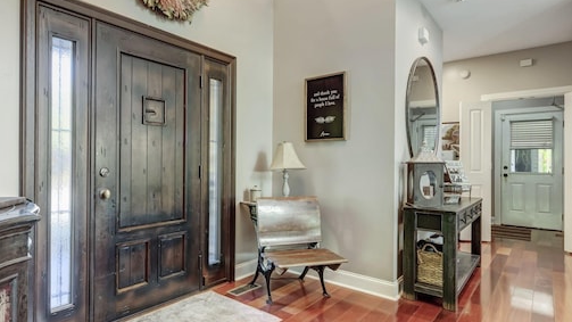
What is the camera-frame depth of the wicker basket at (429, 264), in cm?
281.2
